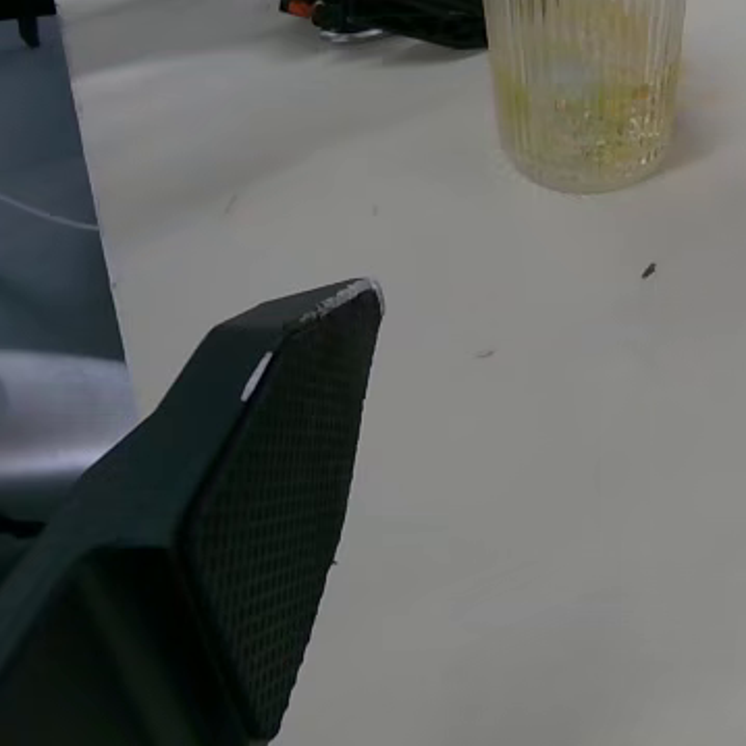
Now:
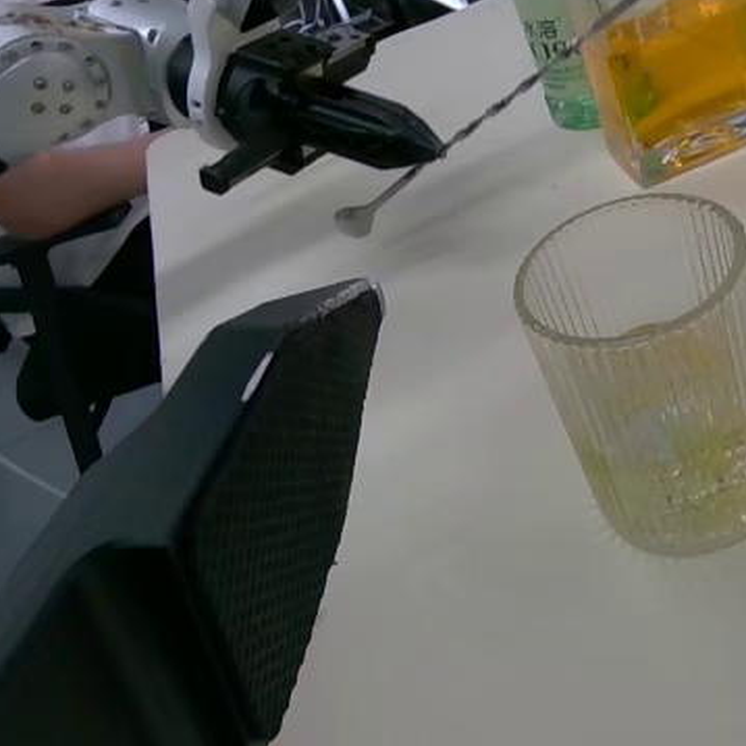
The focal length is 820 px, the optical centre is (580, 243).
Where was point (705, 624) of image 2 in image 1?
[583, 242]
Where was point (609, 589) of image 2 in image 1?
[505, 208]
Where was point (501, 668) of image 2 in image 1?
[406, 252]
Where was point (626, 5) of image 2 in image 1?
out of view
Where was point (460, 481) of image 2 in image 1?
[375, 109]
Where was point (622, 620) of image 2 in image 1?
[513, 231]
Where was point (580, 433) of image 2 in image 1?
[508, 65]
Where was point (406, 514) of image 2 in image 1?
[322, 128]
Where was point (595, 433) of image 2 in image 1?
[523, 65]
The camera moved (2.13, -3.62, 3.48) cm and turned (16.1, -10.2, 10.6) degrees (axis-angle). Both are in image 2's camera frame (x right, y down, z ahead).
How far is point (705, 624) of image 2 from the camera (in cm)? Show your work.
Same point in image 1: (583, 242)
Lens distortion: small
Corrected for the turn = (583, 242) rotated by (-16.1, 10.2, -10.6) degrees = (756, 465)
Shift in y = 465 - 624 = -159 px
Pixels from centre = 465 - 243 = 222 px
Depth = (focal length × move down - pixels from centre × move ahead) / shift = (820 × (-3.62) - 222 × 3.48) / (-159) = (-2968.4 - 772.56) / (-159) = -3740.96 / (-159) = 23.5 cm
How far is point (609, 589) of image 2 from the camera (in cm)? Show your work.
Same point in image 1: (505, 208)
Lens distortion: small
Corrected for the turn = (505, 208) rotated by (-16.1, 10.2, -10.6) degrees = (668, 443)
Shift in y = 443 - 589 = -146 px
Pixels from centre = 443 - 243 = 200 px
Depth = (focal length × move down - pixels from centre × move ahead) / shift = (820 × (-3.62) - 200 × 3.48) / (-146) = (-2968.4 - 696) / (-146) = -3664.4 / (-146) = 25.1 cm
